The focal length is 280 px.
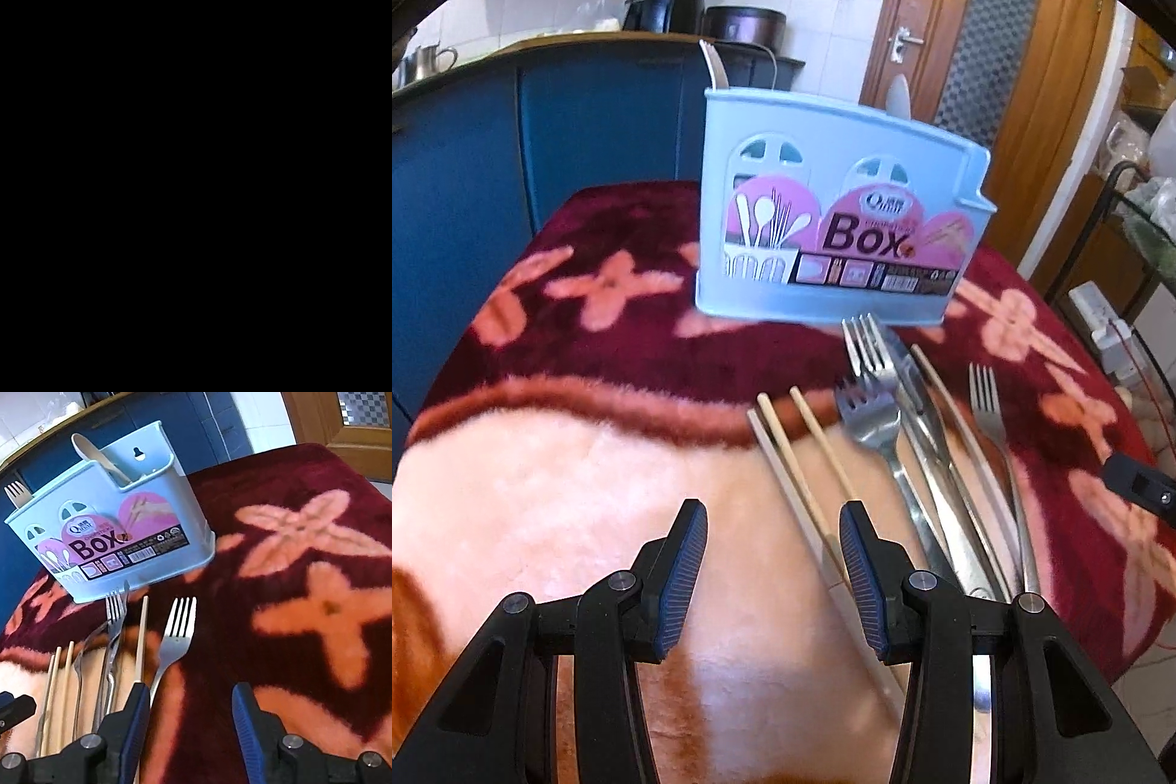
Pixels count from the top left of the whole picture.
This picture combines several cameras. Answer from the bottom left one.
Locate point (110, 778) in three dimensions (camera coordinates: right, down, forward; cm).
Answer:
(-2.4, 5.3, 6.1)

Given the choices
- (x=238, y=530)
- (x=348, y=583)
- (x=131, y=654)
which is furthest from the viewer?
(x=238, y=530)

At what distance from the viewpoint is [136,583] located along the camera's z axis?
11.38 inches

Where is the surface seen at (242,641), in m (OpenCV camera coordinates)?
(0.032, 0.036, 0.180)

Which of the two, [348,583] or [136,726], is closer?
[136,726]

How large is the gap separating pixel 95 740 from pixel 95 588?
0.817 ft

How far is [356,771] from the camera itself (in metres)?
0.06

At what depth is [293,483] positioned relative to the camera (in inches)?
12.84

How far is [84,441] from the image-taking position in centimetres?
23.3

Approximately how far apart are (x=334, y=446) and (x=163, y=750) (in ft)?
5.14

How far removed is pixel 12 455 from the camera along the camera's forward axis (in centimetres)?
57.3

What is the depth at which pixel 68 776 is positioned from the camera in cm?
5.5

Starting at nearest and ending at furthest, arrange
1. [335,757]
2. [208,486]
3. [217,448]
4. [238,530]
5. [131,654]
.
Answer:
1. [335,757]
2. [131,654]
3. [238,530]
4. [208,486]
5. [217,448]

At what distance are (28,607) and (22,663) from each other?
14.7 centimetres

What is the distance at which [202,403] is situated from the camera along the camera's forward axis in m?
1.13

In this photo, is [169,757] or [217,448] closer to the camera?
[169,757]

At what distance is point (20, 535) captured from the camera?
25.7 centimetres

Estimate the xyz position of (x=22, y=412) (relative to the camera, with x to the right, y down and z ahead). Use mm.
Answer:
(-809, -883, 922)

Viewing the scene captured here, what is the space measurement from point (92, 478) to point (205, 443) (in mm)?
1174

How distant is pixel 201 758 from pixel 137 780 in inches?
1.71

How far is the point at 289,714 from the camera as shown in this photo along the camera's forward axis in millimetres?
132

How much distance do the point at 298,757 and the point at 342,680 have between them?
8.5 cm

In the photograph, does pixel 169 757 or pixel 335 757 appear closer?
pixel 335 757
